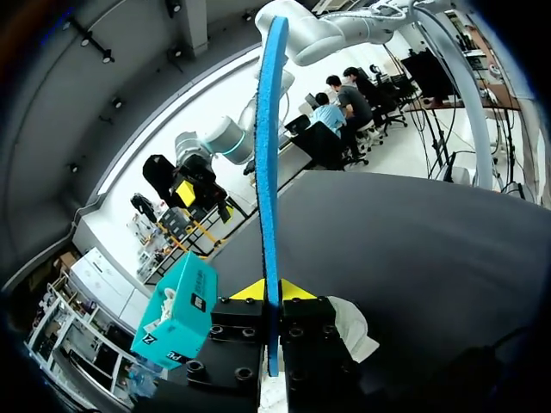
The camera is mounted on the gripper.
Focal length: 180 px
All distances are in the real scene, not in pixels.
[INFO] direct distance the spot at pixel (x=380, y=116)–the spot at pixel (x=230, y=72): 285 centimetres
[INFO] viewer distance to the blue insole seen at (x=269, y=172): 7 centimetres
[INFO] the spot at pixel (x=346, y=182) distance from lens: 61 centimetres
